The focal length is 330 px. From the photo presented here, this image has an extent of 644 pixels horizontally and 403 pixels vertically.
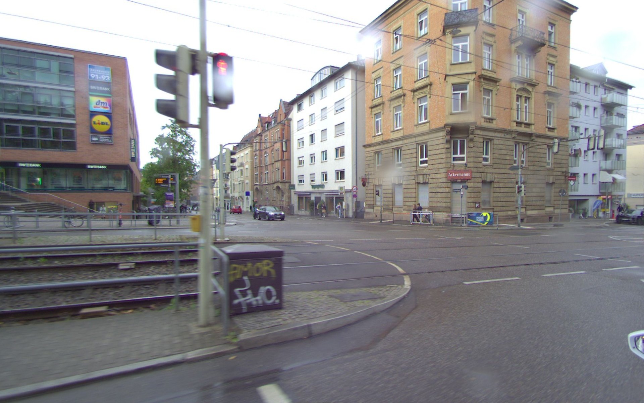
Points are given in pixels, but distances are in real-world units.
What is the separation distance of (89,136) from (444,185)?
35.9 metres

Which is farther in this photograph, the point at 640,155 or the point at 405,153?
the point at 640,155

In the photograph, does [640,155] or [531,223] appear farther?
[640,155]

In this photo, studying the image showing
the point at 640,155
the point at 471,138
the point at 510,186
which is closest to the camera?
the point at 471,138

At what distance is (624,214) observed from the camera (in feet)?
112

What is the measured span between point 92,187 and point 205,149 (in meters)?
41.1

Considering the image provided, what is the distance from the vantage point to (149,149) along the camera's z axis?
46.6 meters

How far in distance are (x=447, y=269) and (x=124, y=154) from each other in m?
38.6

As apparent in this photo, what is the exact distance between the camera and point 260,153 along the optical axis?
69.1m

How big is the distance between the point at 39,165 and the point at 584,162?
6244 centimetres

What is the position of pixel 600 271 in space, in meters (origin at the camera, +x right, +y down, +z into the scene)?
(6.57, 1.55, 7.85)

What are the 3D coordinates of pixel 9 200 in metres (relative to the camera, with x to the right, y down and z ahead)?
(-26.06, -0.23, 27.30)

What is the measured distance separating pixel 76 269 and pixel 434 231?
15475mm

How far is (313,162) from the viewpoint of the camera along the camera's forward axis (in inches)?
1876

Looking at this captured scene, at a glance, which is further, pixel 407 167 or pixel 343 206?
pixel 343 206

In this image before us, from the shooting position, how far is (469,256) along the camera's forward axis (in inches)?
390

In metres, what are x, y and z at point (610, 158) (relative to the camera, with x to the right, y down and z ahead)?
(36.26, -5.59, 41.86)

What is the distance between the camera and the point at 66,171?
118ft

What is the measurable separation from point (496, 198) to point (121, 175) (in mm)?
39661

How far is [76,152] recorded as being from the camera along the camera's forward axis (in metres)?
34.5

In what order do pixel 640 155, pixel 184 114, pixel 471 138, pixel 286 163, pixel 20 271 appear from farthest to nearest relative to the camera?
1. pixel 640 155
2. pixel 286 163
3. pixel 471 138
4. pixel 20 271
5. pixel 184 114

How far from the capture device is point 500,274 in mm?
7432

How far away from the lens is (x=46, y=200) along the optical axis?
34.7m
